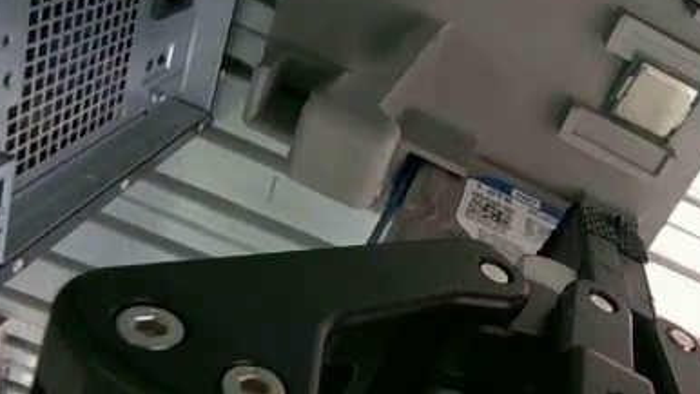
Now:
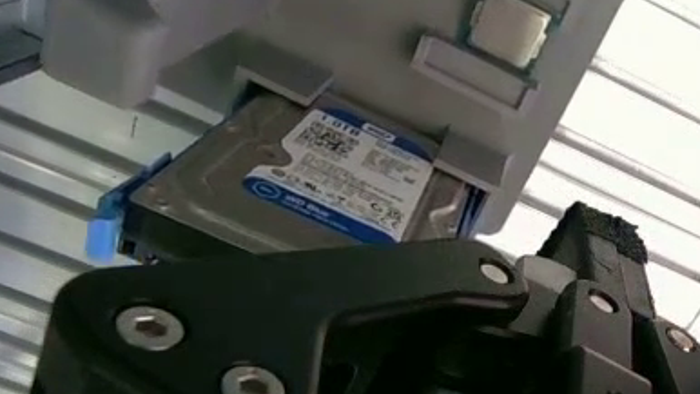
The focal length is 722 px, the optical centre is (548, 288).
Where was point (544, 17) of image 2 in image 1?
[692, 91]
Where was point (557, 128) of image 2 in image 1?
[689, 191]
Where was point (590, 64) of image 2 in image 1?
out of view
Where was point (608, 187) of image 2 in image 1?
out of view
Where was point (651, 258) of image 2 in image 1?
out of view
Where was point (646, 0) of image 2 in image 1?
out of view
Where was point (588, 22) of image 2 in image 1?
out of view
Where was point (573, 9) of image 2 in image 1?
out of view
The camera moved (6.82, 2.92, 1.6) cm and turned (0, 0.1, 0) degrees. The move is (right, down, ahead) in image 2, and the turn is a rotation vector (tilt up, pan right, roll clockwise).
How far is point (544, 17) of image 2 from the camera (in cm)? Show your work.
In image 1: (692, 91)
Lens distortion: small
Without the rotation = (692, 91) rotated by (0, -0.1, 0) degrees = (691, 91)
Shift in x = 691 − 544 = 147 px
Pixels from centre = 691 − 548 = 143 px
Depth = (focal length × move right − pixels from centre × move ahead) / shift = (722 × 6.82 − 143 × 1.6) / 147 = (4924.04 − 228.8) / 147 = 4695.24 / 147 = 31.9 cm
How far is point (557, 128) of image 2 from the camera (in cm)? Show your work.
In image 1: (689, 191)
Lens distortion: small
Without the rotation = (689, 191) rotated by (0, -0.1, 0) degrees = (688, 191)
Shift in x = 688 − 557 = 131 px
Pixels from centre = 688 − 548 = 140 px
Depth = (focal length × move right − pixels from centre × move ahead) / shift = (722 × 6.82 − 140 × 1.6) / 131 = (4924.04 − 224) / 131 = 4700.04 / 131 = 35.9 cm
